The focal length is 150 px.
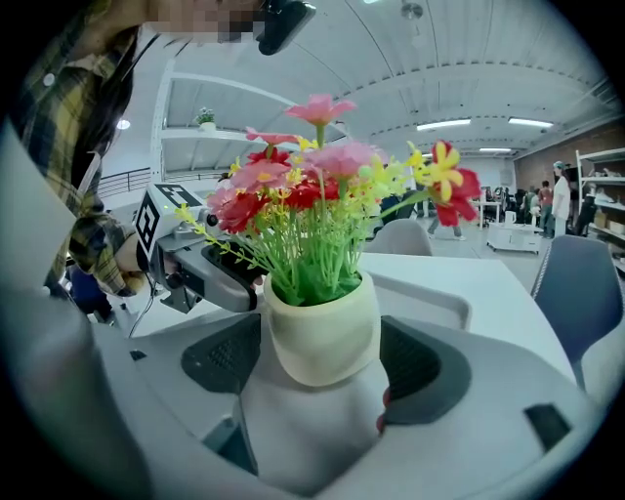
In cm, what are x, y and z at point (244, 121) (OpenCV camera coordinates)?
(-66.9, -118.4, 105.9)

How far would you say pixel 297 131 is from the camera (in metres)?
1.45

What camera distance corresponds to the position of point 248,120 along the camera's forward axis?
1.06m

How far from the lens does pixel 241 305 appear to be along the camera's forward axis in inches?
4.50

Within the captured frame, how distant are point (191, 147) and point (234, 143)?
258mm

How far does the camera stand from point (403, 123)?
9.226 feet

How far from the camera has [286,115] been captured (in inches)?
43.52

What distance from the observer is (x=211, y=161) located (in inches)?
35.47

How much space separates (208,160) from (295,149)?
26.75 inches

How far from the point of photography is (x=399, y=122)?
2795 millimetres

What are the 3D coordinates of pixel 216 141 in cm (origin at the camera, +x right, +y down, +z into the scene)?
(-56.0, -59.8, 63.1)

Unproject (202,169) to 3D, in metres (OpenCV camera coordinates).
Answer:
(-0.943, -0.649, 0.968)

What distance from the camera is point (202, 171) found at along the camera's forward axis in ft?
3.20

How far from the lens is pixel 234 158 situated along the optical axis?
0.98 meters
